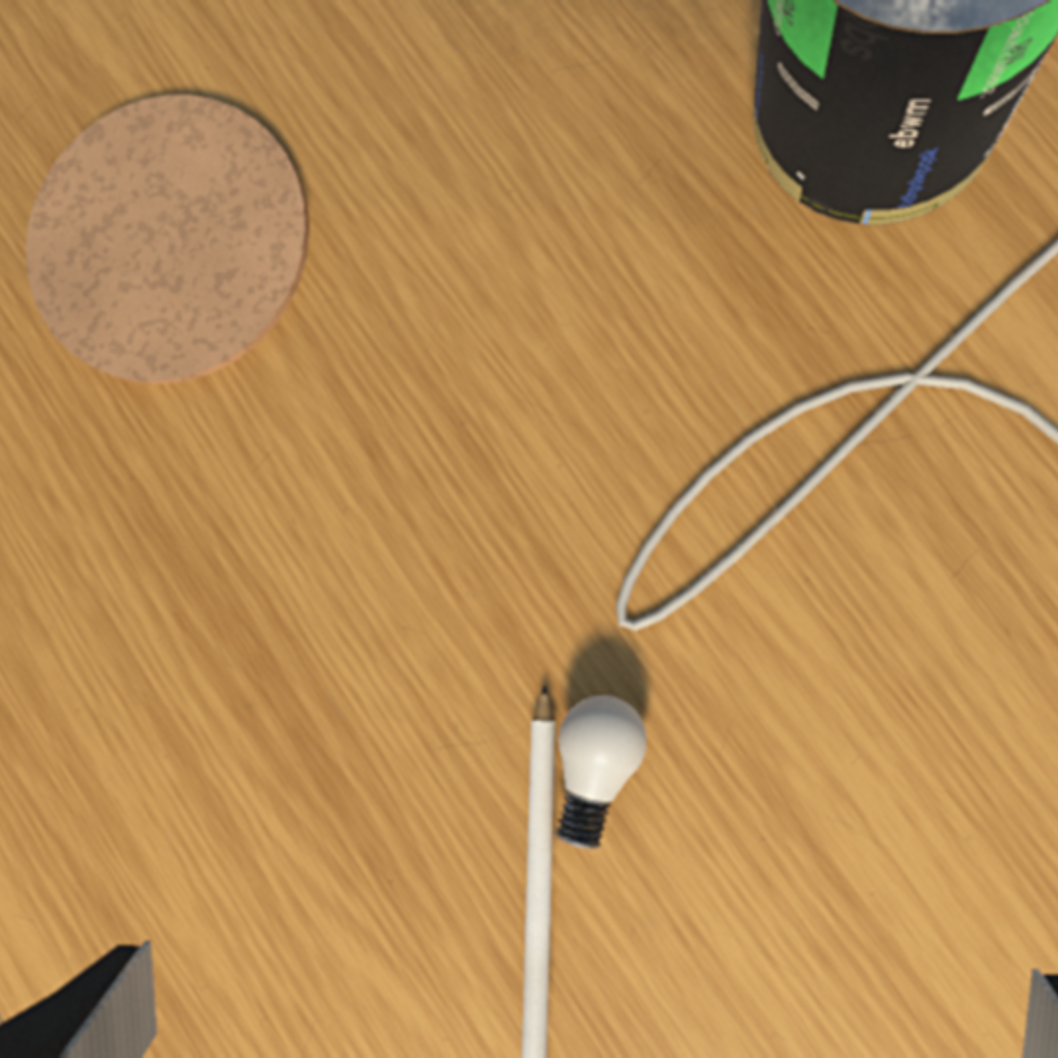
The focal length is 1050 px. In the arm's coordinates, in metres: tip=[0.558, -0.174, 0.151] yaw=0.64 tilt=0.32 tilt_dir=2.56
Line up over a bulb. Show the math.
Bulb: pixel (596, 765)
Where the gripper would land: (670, 763)
Gap right in the image ≈ -0.019 m
Gap up in the image ≈ 0.001 m
Image right, in the arm's axes = (cos(yaw), sin(yaw)) = (cos(0.64), sin(0.64)) = (0.802, 0.597)
Image up, in the arm's axes = (-sin(yaw), cos(yaw)) = (-0.597, 0.802)
Move = gap right × image right + gap up × image up = -0.019 × (0.802, 0.597) + 0.001 × (-0.597, 0.802) = (-0.016, -0.011) m
Target = tip + move = (0.558, -0.174) + (-0.016, -0.011) = (0.542, -0.185) m
Length of the move = √((-0.016)² + (-0.011)²) = 0.019 m
Lined up already (within 0.02 m)? 0.019 < 0.02, so yes
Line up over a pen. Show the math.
Pen: pixel (539, 882)
Where the gripper would land: (670, 763)
Gap right in the image ≈ -0.037 m
Gap up in the image ≈ -0.035 m
Image right, in the arm's axes = (cos(yaw), sin(yaw)) = (cos(0.64), sin(0.64)) = (0.802, 0.597)
Image up, in the arm's axes = (-sin(yaw), cos(yaw)) = (-0.597, 0.802)
Move = gap right × image right + gap up × image up = -0.037 × (0.802, 0.597) + (-0.035) × (-0.597, 0.802) = (-0.009, -0.050) m
Target = tip + move = (0.558, -0.174) + (-0.009, -0.050) = (0.549, -0.224) m
Length of the move = √((-0.009)² + (-0.050)²) = 0.051 m
Lined up already (within 0.02 m)? 0.051 ≥ 0.02, so no
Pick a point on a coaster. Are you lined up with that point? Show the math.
Coaster: pixel (167, 240)
Where the gripper would land: (670, 763)
Gap right in the image ≈ -0.170 m
Gap up in the image ≈ 0.165 m
Image right, in the arm's axes = (cos(yaw), sin(yaw)) = (cos(0.64), sin(0.64)) = (0.802, 0.597)
Image up, in the arm's axes = (-sin(yaw), cos(yaw)) = (-0.597, 0.802)
Move = gap right × image right + gap up × image up = -0.170 × (0.802, 0.597) + 0.165 × (-0.597, 0.802) = (-0.235, 0.031) m
Target = tip + move = (0.558, -0.174) + (-0.235, 0.031) = (0.323, -0.143) m
Length of the move = √((-0.235)² + 0.031²) = 0.237 m
Lined up (within 0.02 m)? 0.237 ≥ 0.02, so no
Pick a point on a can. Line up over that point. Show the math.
Can: pixel (890, 96)
Where the gripper would land: (670, 763)
Gap right in the image ≈ 0.052 m
Gap up in the image ≈ 0.164 m
Image right, in the arm's axes = (cos(yaw), sin(yaw)) = (cos(0.64), sin(0.64)) = (0.802, 0.597)
Image up, in the arm's axes = (-sin(yaw), cos(yaw)) = (-0.597, 0.802)
Move = gap right × image right + gap up × image up = 0.052 × (0.802, 0.597) + 0.164 × (-0.597, 0.802) = (-0.056, 0.163) m
Target = tip + move = (0.558, -0.174) + (-0.056, 0.163) = (0.502, -0.011) m
Length of the move = √((-0.056)² + 0.163²) = 0.172 m
Lined up already (within 0.02 m)? 0.172 ≥ 0.02, so no
